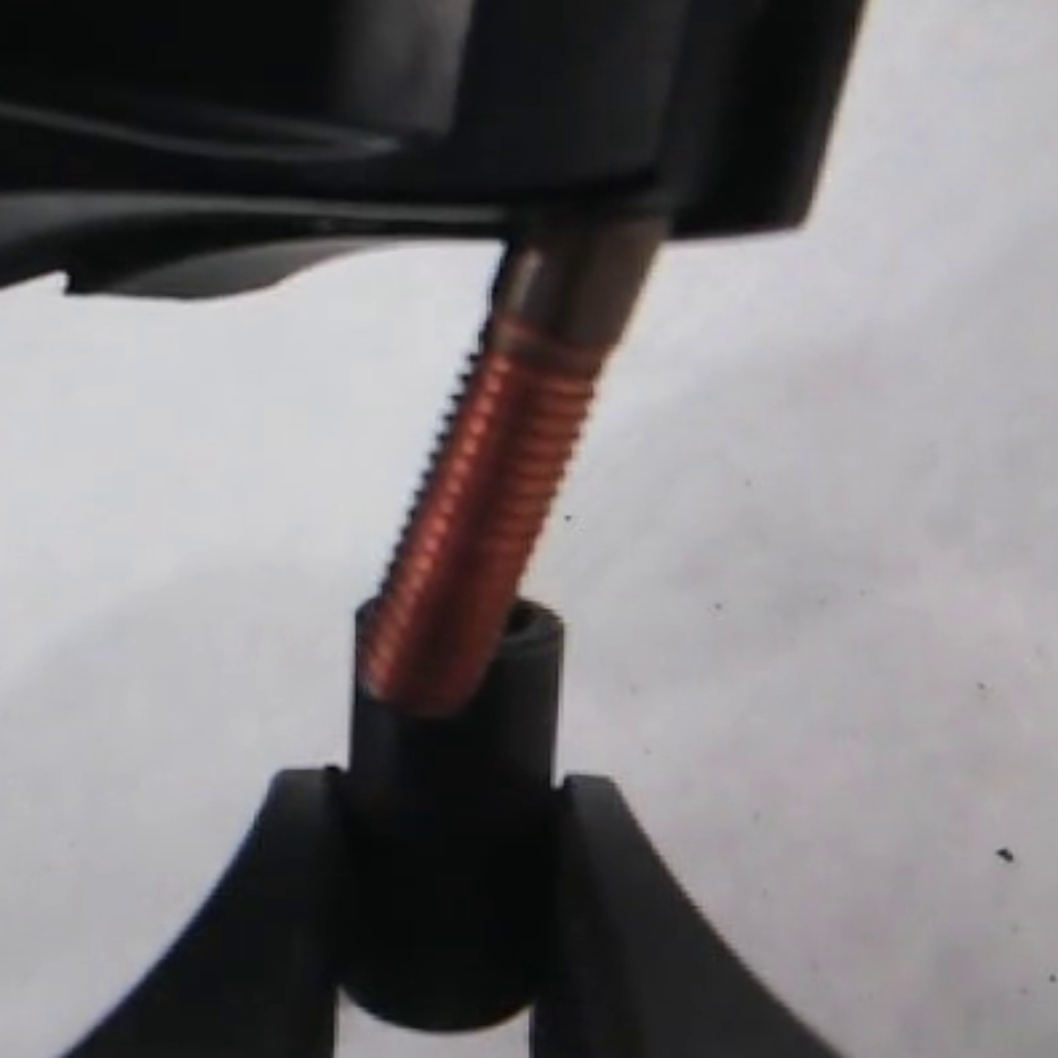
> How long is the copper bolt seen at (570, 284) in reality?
0.038m.
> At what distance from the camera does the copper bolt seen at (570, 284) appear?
0.083m.
